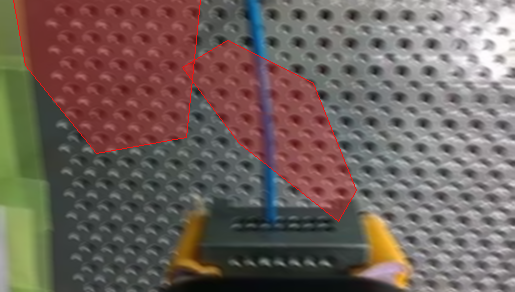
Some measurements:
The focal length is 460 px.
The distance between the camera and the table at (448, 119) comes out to 35.6 cm.
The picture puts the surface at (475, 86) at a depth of 34.8 cm.
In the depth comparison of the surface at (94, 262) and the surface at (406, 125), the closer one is the surface at (406, 125).
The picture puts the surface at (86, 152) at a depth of 39.4 cm.
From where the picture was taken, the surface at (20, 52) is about 38.0 cm away.
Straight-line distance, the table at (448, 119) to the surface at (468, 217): 8.5 cm.
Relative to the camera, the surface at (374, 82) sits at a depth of 35.5 cm.
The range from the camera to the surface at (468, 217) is 37.3 cm.
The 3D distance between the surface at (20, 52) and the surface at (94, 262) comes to 18.6 cm.
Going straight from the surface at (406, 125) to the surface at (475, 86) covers 5.8 cm.
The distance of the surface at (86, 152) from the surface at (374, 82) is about 24.2 cm.
